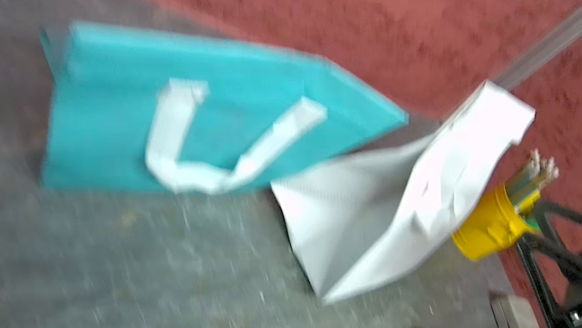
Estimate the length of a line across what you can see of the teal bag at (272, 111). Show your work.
Physical span ≈ 24.5 cm
Edge pixels: (52, 105), (405, 115)
Span in pixels = sqrt((405 - 52)^2 + (115 - 105)^2) = 353 px
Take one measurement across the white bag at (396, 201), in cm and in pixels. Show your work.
Physical span ≈ 27.5 cm
Edge pixels: (294, 250), (506, 149)
Span in pixels = sqrt((506 - 294)^2 + (250 - 149)^2) = 235 px
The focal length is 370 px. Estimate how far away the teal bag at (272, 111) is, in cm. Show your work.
Distance from the camera = focal length * physical span / span in pixels = 370 * 24.5 / 353 = 25.7 cm
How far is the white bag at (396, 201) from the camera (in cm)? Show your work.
Distance from the camera = focal length * physical span / span in pixels = 370 * 27.5 / 235 = 43.3 cm
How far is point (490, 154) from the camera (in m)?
0.428
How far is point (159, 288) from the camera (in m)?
0.352
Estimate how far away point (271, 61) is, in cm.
22.1
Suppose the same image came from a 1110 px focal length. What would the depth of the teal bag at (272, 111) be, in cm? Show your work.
Distance from the camera = focal length * physical span / span in pixels = 1110 * 24.5 / 353 = 77.0 cm
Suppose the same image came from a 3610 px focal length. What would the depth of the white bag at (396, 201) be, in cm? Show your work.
Distance from the camera = focal length * physical span / span in pixels = 3610 * 27.5 / 235 = 422.4 cm
